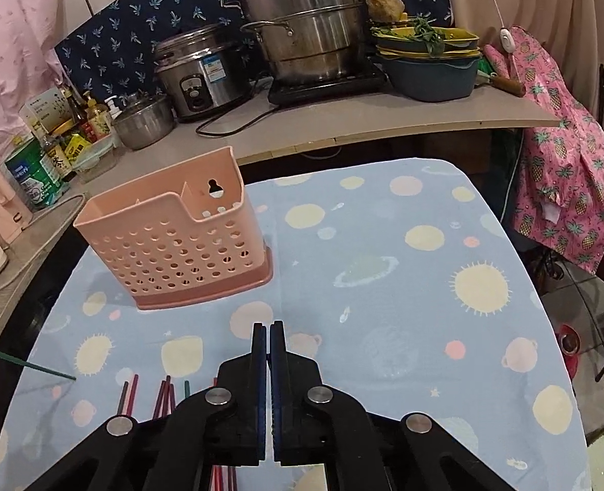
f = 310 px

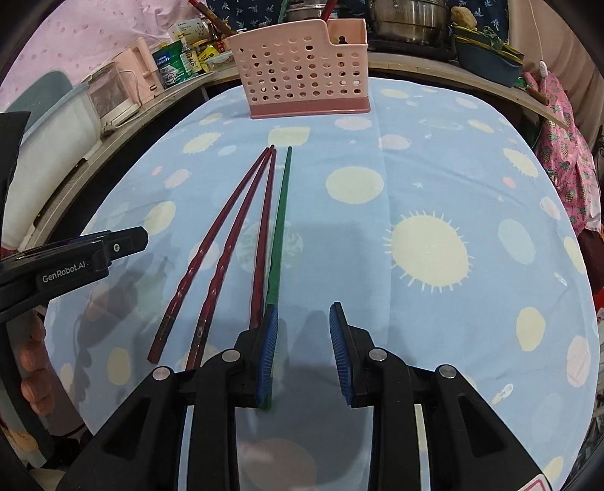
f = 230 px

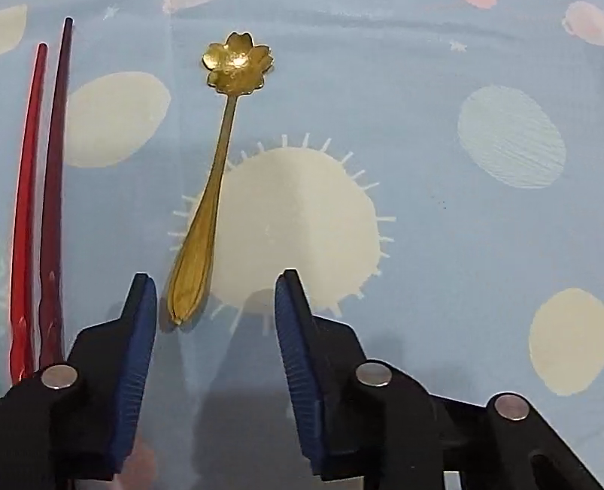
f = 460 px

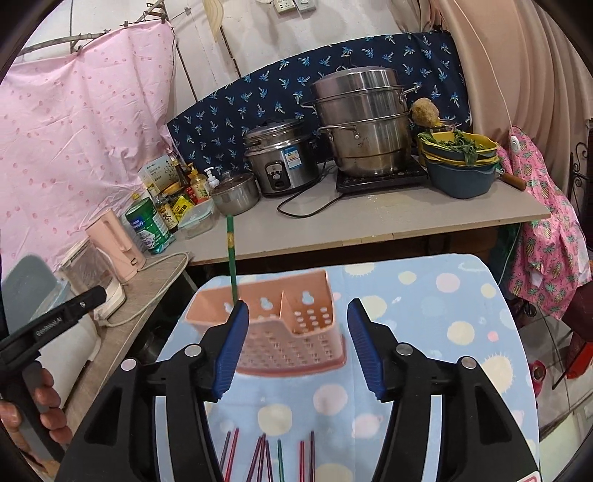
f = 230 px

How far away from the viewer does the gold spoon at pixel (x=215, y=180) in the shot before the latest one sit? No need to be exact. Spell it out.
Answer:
One hundred fifty-eight millimetres.
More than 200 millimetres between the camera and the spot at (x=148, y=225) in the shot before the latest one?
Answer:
Nope.
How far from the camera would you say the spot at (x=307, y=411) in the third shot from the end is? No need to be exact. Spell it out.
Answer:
One hundred eight millimetres.
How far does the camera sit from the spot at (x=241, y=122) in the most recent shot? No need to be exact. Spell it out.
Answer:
Nine hundred forty millimetres.
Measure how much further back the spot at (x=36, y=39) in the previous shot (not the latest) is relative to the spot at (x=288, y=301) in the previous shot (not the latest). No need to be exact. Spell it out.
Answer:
Eighty-eight millimetres.
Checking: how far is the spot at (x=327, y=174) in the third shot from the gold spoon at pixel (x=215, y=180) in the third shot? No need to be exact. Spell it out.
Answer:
Thirty-nine millimetres.
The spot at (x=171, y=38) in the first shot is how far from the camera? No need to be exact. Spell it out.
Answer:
Six hundred seventy-five millimetres.
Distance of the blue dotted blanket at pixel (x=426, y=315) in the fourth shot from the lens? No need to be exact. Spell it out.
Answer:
Three hundred twenty millimetres.
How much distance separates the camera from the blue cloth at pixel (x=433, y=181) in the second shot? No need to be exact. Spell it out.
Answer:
One hundred eighty-seven millimetres.
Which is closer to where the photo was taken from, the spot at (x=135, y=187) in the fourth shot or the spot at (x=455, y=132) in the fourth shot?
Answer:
The spot at (x=455, y=132) in the fourth shot.
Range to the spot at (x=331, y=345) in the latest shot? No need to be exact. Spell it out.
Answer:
Two hundred seventy-one millimetres.
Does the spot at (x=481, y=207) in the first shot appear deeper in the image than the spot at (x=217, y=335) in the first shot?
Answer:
Yep.
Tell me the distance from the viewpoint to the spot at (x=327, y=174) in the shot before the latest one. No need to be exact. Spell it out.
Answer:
One hundred fifty-nine millimetres.
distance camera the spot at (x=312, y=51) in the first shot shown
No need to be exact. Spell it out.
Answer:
Six hundred four millimetres.
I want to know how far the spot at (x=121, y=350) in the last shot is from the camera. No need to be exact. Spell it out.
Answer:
Three hundred sixty-seven millimetres.
